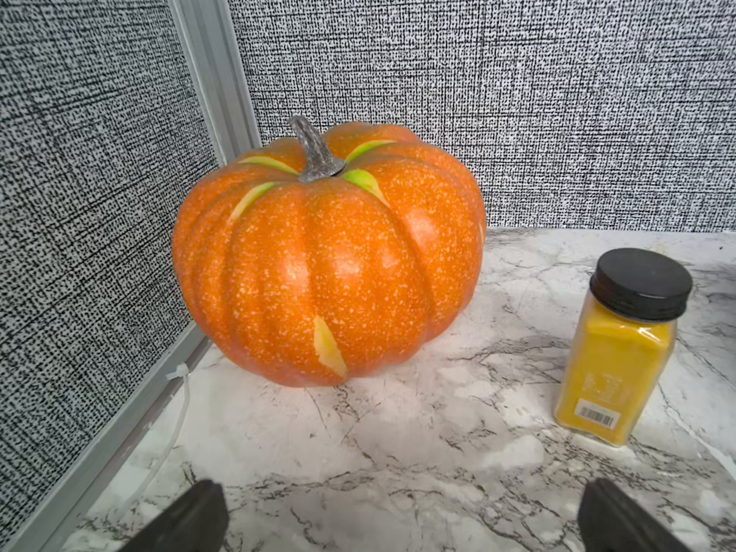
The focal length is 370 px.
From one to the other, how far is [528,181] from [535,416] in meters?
0.288

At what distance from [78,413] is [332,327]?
0.229 metres

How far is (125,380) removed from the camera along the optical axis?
32.9 centimetres

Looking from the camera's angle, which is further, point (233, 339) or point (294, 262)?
point (233, 339)

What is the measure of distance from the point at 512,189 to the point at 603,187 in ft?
0.332

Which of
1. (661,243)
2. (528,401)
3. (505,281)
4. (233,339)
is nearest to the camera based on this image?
(233,339)

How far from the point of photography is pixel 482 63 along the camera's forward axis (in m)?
0.392

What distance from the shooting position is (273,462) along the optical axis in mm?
231

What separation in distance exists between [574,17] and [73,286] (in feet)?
1.591

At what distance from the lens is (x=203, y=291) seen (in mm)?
220

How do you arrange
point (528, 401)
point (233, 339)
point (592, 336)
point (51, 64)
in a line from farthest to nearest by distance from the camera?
1. point (51, 64)
2. point (528, 401)
3. point (233, 339)
4. point (592, 336)

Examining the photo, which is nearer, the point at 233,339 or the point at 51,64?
the point at 233,339

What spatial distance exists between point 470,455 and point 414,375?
0.066 metres

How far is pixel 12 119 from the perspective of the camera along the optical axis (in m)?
0.249

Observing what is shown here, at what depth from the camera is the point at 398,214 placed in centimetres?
21.7

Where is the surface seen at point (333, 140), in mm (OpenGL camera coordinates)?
(-25, 98, -296)

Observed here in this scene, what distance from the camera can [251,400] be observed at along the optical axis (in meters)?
0.268

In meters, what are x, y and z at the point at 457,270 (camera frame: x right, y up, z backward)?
(0.056, 0.002, -0.228)

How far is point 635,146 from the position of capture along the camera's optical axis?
15.39 inches

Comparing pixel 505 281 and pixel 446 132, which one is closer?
pixel 505 281

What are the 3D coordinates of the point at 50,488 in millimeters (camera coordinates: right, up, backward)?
(-217, -137, -271)

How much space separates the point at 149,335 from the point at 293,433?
0.191 m

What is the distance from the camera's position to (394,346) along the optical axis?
217mm
